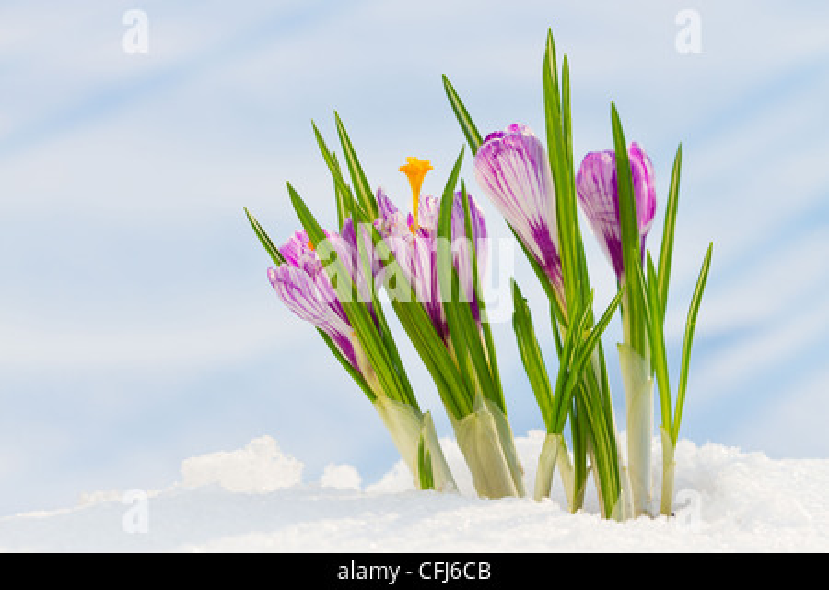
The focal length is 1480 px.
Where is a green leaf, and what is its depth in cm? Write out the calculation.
Pixel: (562, 179)
Edges: (548, 32), (577, 312)
Apparent size = √((577 − 548)² + (312 − 32)²) = 281 px
Actual size ≈ 7.9 cm
Distance = focal length × actual size / apparent size = 1480 × 7.9 / 281 = 41.6 cm
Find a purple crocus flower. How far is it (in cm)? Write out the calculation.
Pixel: (524, 192)
Edges: (500, 131), (562, 301)
Apparent size = √((562 − 500)² + (301 − 131)²) = 181 px
Actual size ≈ 5.0 cm
Distance = focal length × actual size / apparent size = 1480 × 5.0 / 181 = 40.9 cm
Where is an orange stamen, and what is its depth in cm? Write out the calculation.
Pixel: (415, 183)
Edges: (413, 233), (417, 159)
Apparent size = √((417 − 413)² + (233 − 159)²) = 74 px
Actual size ≈ 2.1 cm
Distance = focal length × actual size / apparent size = 1480 × 2.1 / 74 = 42.0 cm
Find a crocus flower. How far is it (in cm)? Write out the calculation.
Pixel: (424, 242)
Edges: (408, 159), (446, 336)
Apparent size = √((446 − 408)² + (336 − 159)²) = 181 px
Actual size ≈ 5.1 cm
Distance = focal length × actual size / apparent size = 1480 × 5.1 / 181 = 41.7 cm
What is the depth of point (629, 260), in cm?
42.0
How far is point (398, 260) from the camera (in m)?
0.41
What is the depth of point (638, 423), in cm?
43.0
